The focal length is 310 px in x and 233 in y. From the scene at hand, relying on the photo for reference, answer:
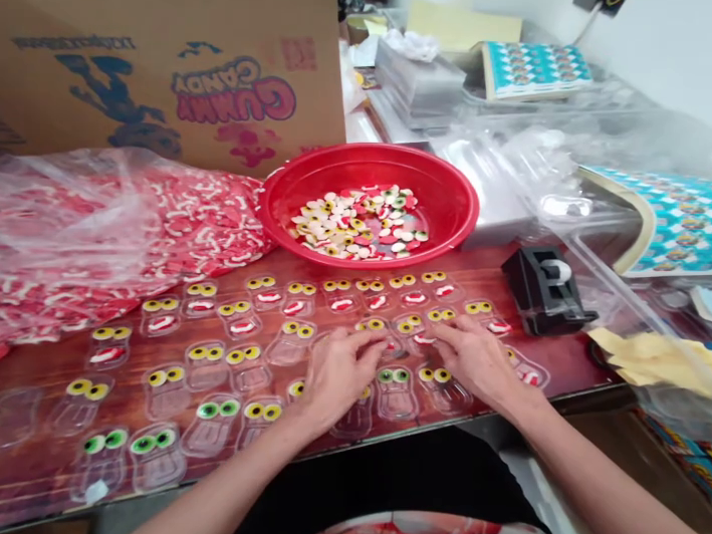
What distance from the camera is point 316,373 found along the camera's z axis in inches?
12.09

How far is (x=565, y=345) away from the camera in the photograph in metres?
0.40

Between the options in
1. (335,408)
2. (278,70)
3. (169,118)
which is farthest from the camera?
(169,118)

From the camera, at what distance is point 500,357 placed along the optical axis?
0.31 metres

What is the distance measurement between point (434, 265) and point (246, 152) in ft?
1.35

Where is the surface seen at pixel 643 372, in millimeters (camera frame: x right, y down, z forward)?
(339, 165, 334)

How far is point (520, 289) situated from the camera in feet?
1.38

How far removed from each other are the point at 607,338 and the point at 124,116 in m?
0.79

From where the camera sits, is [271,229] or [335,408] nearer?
[335,408]

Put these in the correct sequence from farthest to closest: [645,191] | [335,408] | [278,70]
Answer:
[278,70] > [645,191] > [335,408]

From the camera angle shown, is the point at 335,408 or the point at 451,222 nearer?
the point at 335,408

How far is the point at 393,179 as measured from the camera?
1.891ft

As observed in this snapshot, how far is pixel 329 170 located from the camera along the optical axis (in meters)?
0.54

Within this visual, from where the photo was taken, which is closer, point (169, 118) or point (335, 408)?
point (335, 408)

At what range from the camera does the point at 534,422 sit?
0.26 meters

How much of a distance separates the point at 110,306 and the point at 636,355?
26.36 inches

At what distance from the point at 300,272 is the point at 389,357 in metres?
0.22

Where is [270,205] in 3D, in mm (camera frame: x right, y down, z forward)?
(-117, -112, 459)

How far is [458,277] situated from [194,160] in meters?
0.52

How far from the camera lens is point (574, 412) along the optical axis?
506mm

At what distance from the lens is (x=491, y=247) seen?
1.674 ft

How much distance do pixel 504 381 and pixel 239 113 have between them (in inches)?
23.92

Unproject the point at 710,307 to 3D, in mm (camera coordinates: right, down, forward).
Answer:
(488, 73, 391)
